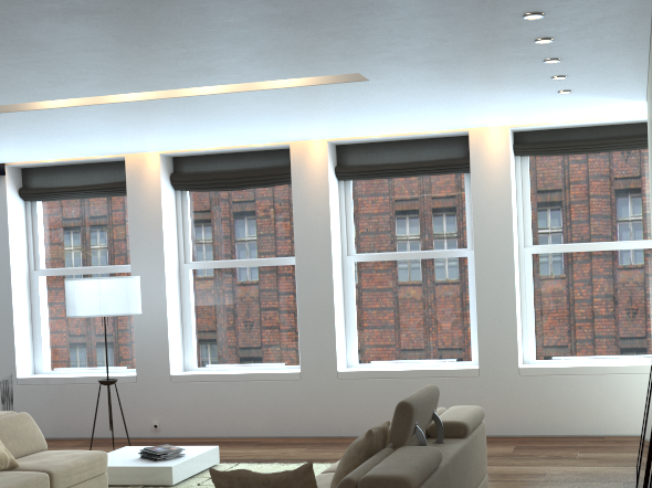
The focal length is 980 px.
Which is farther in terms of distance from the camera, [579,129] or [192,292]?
[192,292]

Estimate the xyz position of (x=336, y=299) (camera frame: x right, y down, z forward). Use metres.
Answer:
(0.11, 0.57, 9.99)

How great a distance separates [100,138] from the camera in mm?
9274

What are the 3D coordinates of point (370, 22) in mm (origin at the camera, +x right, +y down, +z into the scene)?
(243, -1181, 5310)

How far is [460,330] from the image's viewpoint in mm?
9859

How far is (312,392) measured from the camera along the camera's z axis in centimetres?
998

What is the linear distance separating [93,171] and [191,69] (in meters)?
5.03

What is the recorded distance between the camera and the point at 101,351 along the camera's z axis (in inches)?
437

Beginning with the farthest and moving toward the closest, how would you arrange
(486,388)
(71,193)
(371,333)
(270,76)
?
1. (71,193)
2. (371,333)
3. (486,388)
4. (270,76)

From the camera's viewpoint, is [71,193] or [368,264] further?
[71,193]

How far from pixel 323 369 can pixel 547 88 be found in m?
3.94

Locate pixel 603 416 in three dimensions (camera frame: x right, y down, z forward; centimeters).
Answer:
(264, 165, 908)

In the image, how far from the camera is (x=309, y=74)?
663 cm

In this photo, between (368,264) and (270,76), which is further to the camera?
(368,264)

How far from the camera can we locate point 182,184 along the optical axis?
10.7 m

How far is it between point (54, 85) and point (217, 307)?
431cm

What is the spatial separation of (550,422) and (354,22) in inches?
208

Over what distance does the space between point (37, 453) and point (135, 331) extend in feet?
9.88

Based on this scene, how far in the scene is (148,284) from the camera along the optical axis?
10.6m

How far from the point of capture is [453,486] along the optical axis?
5.51 meters

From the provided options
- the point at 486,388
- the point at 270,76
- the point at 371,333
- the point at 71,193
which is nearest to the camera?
the point at 270,76

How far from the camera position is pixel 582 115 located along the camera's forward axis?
8.74 metres

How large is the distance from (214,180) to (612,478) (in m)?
5.32
